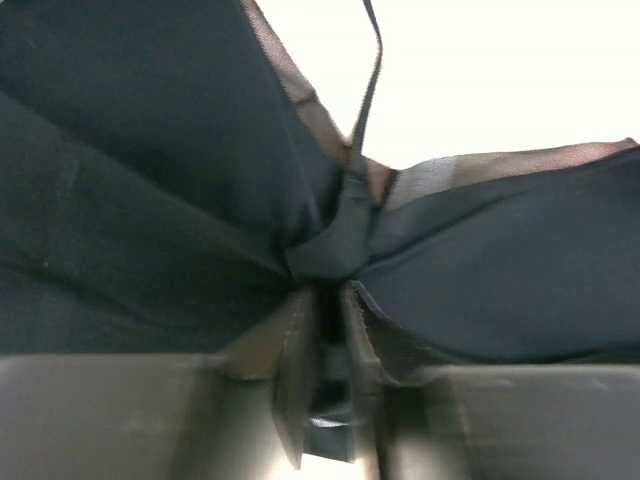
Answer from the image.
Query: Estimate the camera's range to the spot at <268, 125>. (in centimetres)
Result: 12.6
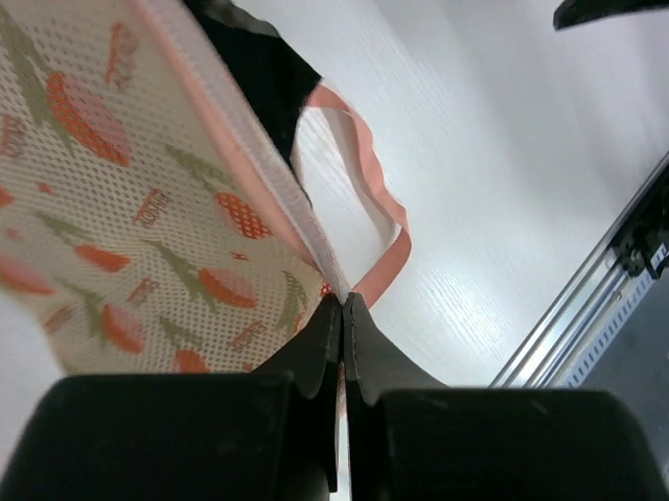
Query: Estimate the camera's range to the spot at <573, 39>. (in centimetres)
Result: 36.7
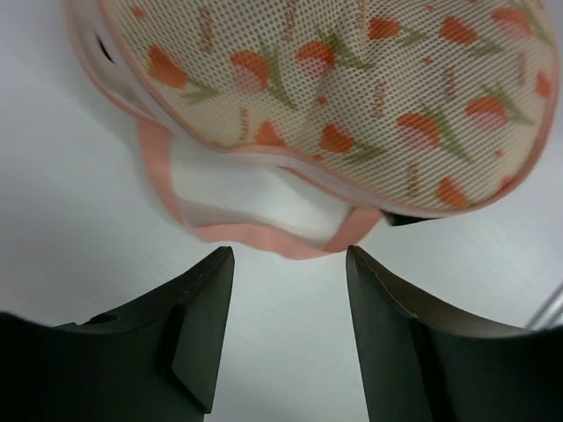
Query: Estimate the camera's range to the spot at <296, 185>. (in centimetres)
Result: 26.0
